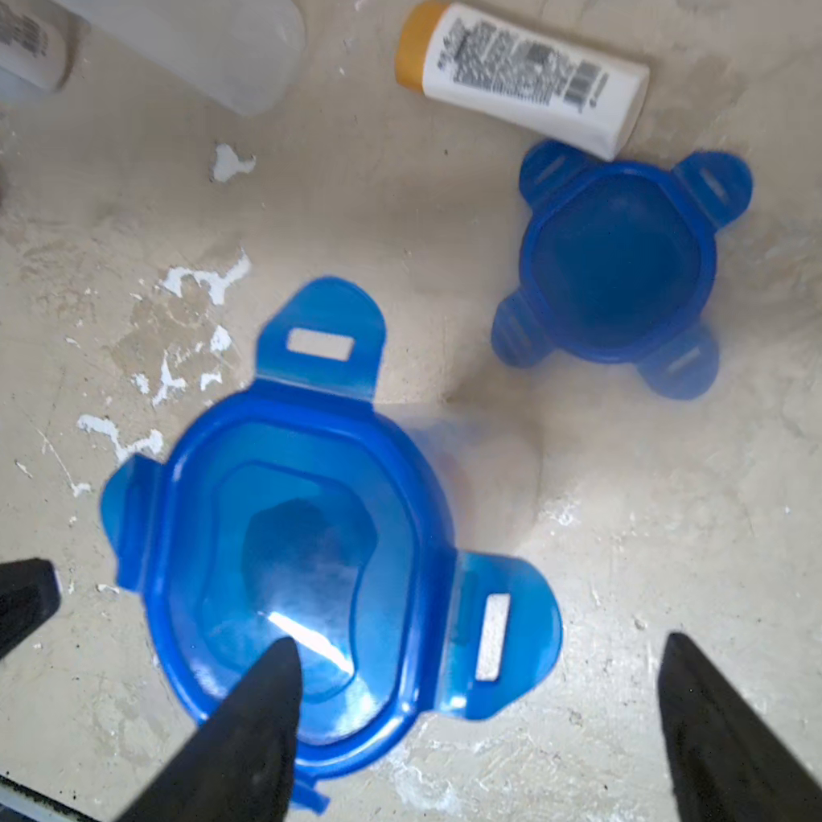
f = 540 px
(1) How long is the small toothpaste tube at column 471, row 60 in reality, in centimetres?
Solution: 12.1 cm.
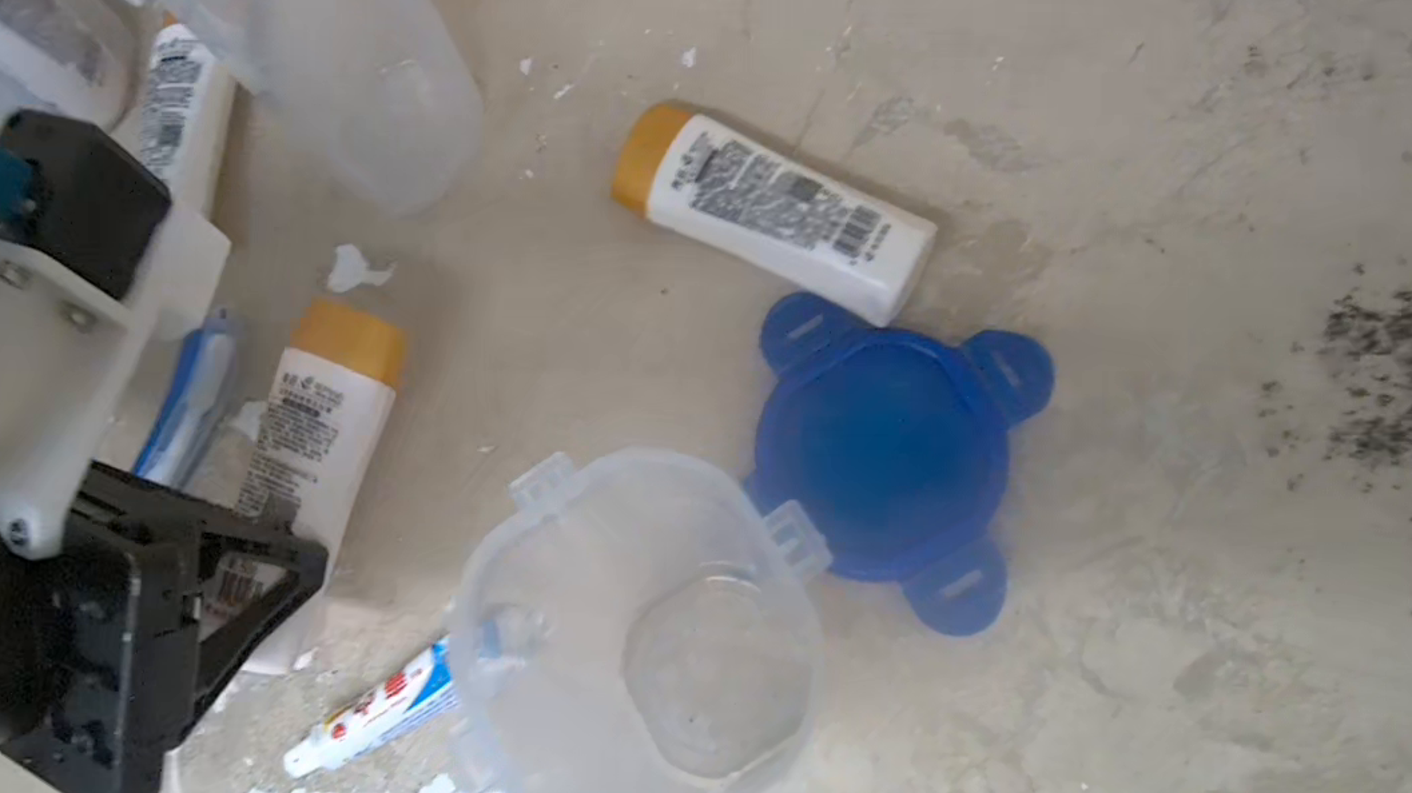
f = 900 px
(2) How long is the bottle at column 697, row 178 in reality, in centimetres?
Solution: 11.8 cm.
